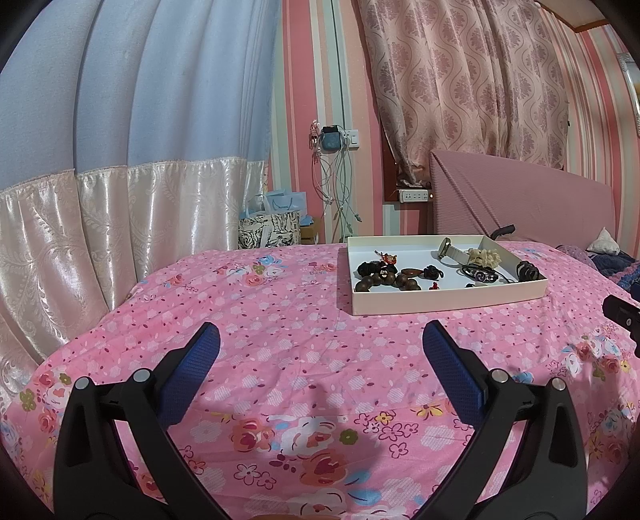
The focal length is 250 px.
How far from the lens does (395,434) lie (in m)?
0.142

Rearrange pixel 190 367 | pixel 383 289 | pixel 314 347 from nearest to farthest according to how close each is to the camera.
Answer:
pixel 190 367 → pixel 314 347 → pixel 383 289

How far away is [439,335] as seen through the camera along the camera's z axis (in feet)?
0.276

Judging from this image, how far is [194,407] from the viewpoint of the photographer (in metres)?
0.166

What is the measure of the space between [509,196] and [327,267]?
115.0 cm

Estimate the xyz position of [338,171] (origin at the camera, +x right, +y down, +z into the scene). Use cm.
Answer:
(8.9, -39.4, 112.8)

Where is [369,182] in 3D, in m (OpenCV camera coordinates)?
(0.238, -0.347, 1.132)

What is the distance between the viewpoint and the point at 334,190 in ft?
3.800

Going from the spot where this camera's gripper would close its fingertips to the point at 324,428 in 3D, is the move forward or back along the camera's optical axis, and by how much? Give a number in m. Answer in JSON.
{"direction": "forward", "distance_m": 0.025}

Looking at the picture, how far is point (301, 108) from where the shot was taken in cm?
103.4

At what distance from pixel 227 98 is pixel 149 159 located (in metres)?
0.305

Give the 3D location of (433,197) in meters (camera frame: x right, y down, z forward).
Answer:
(0.526, -0.267, 1.048)

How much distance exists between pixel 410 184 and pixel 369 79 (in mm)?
567

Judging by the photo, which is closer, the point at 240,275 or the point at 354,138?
the point at 240,275

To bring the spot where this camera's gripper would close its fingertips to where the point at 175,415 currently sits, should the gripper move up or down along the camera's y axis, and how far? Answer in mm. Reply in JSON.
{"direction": "down", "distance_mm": 17}

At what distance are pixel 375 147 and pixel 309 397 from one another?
1.120 metres

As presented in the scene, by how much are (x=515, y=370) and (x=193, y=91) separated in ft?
2.628

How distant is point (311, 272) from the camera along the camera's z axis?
43.7 cm

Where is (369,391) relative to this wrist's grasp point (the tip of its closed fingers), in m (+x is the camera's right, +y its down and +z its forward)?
(0.044, 0.084, 0.060)

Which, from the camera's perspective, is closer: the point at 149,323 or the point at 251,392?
the point at 251,392

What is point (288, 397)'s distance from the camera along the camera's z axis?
0.613ft

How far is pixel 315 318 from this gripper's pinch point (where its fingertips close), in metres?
0.182

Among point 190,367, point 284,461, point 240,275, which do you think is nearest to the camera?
point 190,367

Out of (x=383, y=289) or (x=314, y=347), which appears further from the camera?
(x=383, y=289)

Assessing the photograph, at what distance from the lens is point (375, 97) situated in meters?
0.985

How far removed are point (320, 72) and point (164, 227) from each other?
1.018 meters

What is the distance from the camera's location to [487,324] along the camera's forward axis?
0.251 meters
